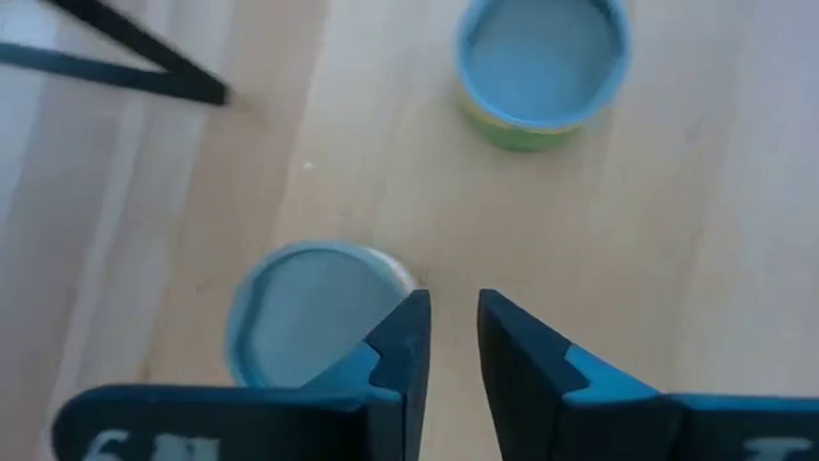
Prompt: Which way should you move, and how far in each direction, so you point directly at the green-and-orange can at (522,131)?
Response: 3.4 centimeters to the right, 3.8 centimeters up

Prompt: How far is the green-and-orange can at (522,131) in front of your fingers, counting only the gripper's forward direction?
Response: 7.5 centimeters

